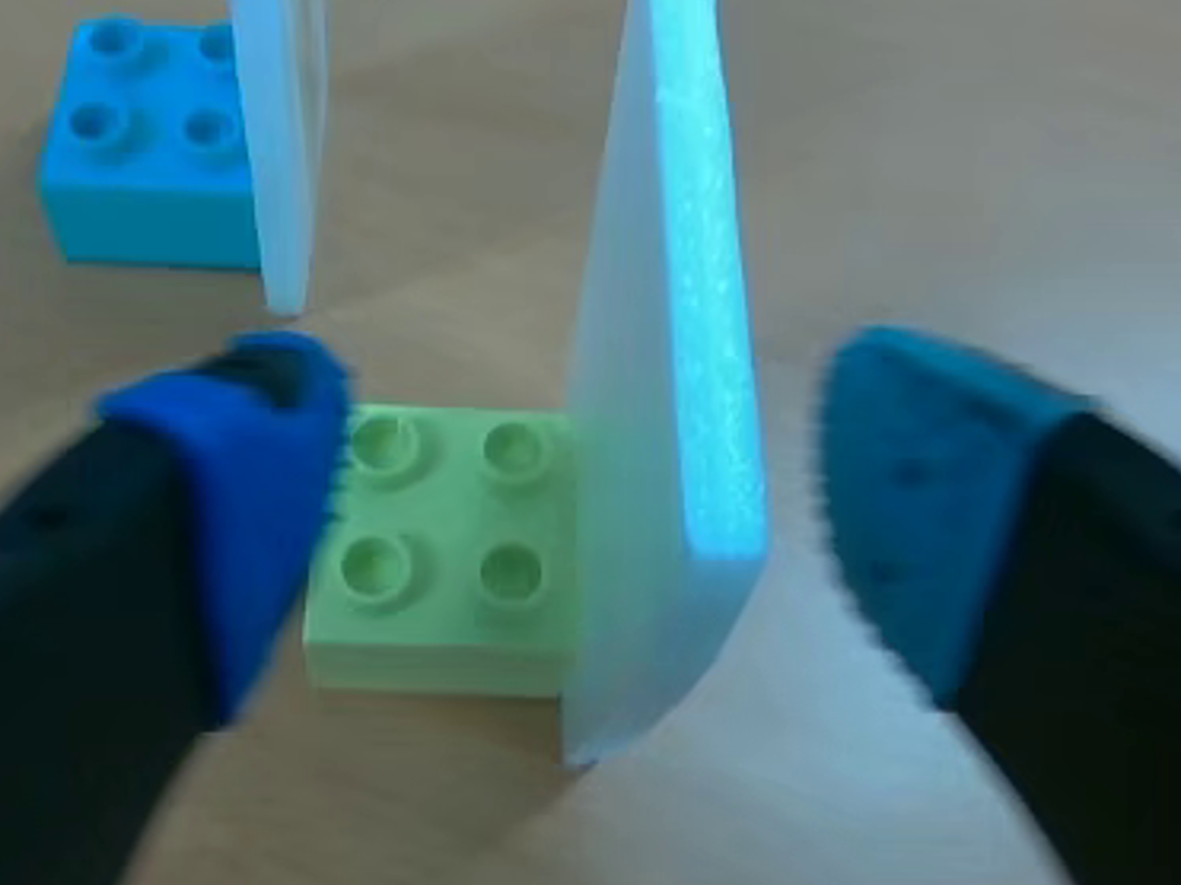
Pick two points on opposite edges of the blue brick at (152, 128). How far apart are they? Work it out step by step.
True size ≈ 3.5 cm
Opposite edges: (145, 266), (158, 28)
Apparent size = sqrt((158 - 145)^2 + (266 - 28)^2) = 238 px
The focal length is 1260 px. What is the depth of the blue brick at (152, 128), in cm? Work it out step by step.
Depth = focal length * true size / apparent size = 1260 * 3.5 / 238 = 18.5 cm
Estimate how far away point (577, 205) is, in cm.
20.3
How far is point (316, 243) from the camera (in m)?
0.194
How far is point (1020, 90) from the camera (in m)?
0.228
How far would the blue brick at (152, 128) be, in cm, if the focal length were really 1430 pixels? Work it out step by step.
Depth = focal length * true size / apparent size = 1430 * 3.5 / 238 = 21.0 cm
